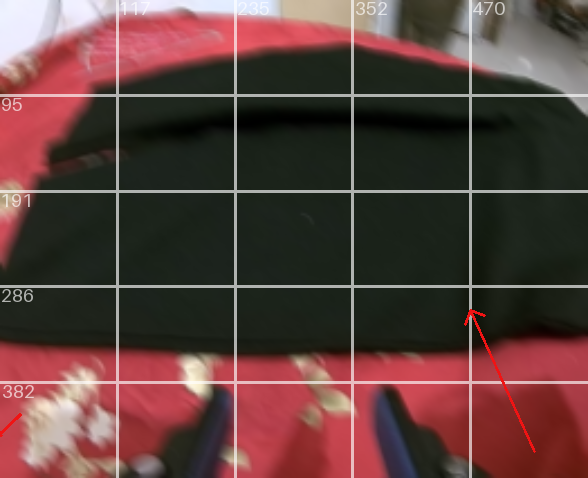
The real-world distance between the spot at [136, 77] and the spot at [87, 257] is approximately ten inches.
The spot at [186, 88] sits thirteen inches from the camera.
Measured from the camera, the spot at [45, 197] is ten inches away.
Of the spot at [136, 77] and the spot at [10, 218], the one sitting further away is the spot at [136, 77].
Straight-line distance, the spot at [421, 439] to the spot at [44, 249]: ten inches.
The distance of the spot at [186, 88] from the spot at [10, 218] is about eight inches.
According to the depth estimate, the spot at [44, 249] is eight inches from the camera.
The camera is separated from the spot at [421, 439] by three inches.
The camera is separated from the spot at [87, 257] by eight inches.
